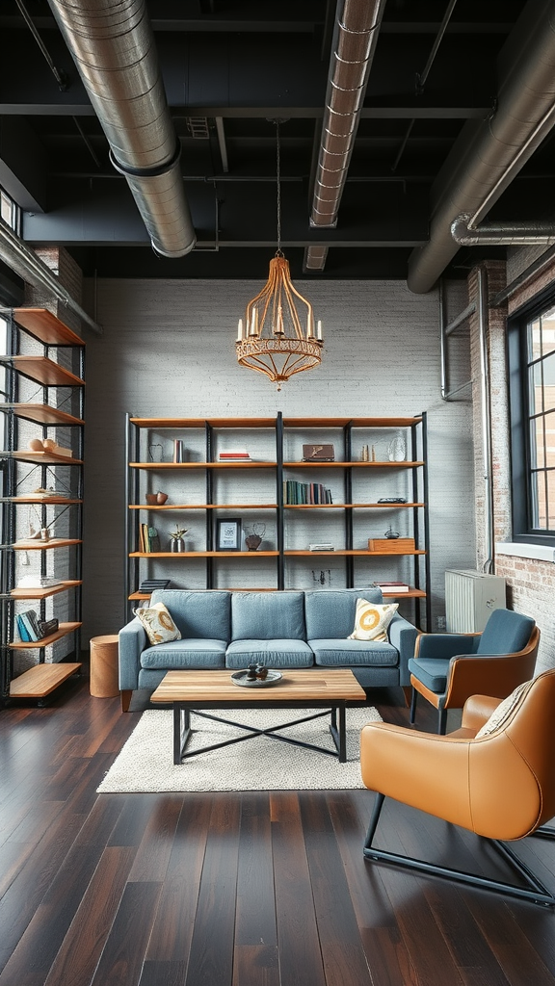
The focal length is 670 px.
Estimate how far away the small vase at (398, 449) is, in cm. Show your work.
Opposite edges: (398, 433), (398, 461)
Real size ≈ 29.0 cm
Size in pixels = 461 − 433 = 28 px
Depth = focal length × real size ÷ size in pixels = 670 × 29.0 ÷ 28 = 693.9 cm
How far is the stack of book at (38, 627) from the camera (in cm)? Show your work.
Opposite edges: (15, 626), (58, 626)
Real size ≈ 35.0 cm
Size in pixels = 58 − 15 = 43 px
Depth = focal length × real size ÷ size in pixels = 670 × 35.0 ÷ 43 = 545.3 cm
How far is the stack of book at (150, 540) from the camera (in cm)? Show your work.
Opposite edges: (146, 524), (146, 553)
Real size ≈ 28.6 cm
Size in pixels = 553 − 524 = 29 px
Depth = focal length × real size ÷ size in pixels = 670 × 28.6 ÷ 29 = 660.8 cm
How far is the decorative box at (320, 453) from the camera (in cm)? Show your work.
Opposite edges: (302, 453), (334, 453)
Real size ≈ 32.4 cm
Size in pixels = 334 − 302 = 32 px
Depth = focal length × real size ÷ size in pixels = 670 × 32.4 ÷ 32 = 678.4 cm
